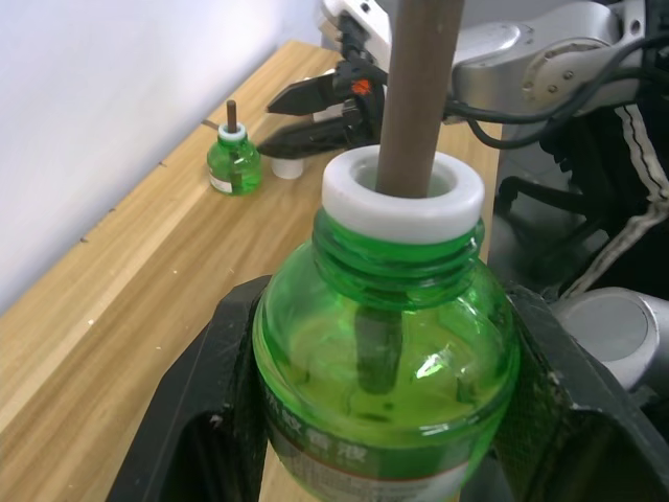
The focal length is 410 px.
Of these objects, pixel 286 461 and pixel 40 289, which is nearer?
pixel 286 461

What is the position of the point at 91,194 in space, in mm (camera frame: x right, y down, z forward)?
(-185, -42, 313)

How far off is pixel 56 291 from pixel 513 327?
1.022 ft

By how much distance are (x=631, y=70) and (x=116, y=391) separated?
361mm

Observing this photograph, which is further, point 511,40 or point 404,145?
point 511,40

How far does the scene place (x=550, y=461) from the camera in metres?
0.061

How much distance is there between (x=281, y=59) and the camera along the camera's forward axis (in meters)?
0.531

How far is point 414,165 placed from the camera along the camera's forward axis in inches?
2.39

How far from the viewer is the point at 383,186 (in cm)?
6.4

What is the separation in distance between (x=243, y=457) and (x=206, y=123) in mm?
418

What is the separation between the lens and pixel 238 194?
1.185 ft

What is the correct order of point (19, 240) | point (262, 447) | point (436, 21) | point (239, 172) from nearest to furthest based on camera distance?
point (436, 21) → point (262, 447) → point (19, 240) → point (239, 172)

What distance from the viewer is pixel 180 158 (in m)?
0.387

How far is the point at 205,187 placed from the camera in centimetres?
36.6

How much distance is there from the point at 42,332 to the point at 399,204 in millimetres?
295

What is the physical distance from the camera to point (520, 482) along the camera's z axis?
67mm

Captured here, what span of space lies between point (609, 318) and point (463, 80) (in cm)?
22.6

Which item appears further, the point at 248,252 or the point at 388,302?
the point at 248,252

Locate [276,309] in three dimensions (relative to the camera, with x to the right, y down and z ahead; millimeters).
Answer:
(-9, 10, 67)

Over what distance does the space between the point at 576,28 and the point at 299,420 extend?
292 mm

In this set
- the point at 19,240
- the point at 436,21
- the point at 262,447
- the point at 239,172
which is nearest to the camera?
the point at 436,21

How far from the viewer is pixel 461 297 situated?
64 mm

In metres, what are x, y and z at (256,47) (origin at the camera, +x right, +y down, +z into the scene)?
(-0.095, -0.247, 0.505)
